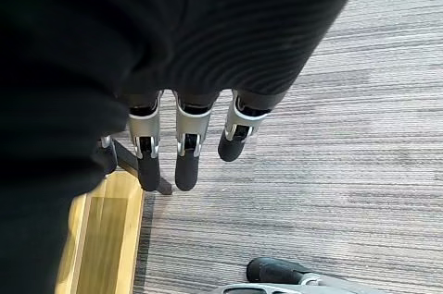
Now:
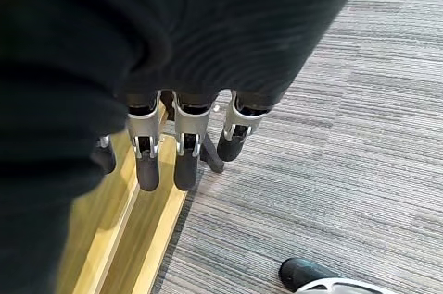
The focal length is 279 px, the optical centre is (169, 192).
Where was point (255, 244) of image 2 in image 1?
[218, 254]
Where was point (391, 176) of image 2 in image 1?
[319, 162]
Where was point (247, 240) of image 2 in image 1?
[211, 252]
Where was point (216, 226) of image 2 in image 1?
[178, 246]
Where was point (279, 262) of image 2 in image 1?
[244, 265]
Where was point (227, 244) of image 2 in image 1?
[193, 261]
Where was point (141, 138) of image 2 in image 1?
on the gripper
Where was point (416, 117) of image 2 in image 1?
[327, 106]
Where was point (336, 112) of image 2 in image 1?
hidden
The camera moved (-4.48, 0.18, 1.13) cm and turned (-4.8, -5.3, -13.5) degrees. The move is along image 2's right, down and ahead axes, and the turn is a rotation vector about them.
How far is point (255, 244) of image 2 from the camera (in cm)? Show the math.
Same point in image 1: (218, 254)
Lens distortion: small
Without the rotation = (218, 254) rotated by (4.8, 5.3, 13.5) degrees = (231, 244)
Disparity in x = 231 - 255 = -24 px
Pixels from centre = 231 - 169 = 62 px
Depth = (focal length * move right - pixels from centre * move ahead) / disparity = (279 * (-4.48) - 62 * 1.13) / (-24) = (-1249.92 - 70.06) / (-24) = -1319.98 / (-24) = 55.0 cm
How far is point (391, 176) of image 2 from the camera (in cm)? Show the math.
Same point in image 1: (319, 162)
Lens distortion: small
Without the rotation = (319, 162) rotated by (4.8, 5.3, 13.5) degrees = (361, 177)
Disparity in x = 361 - 391 = -30 px
Pixels from centre = 361 - 169 = 192 px
Depth = (focal length * move right - pixels from centre * move ahead) / disparity = (279 * (-4.48) - 192 * 1.13) / (-30) = (-1249.92 - 216.96) / (-30) = -1466.88 / (-30) = 48.9 cm
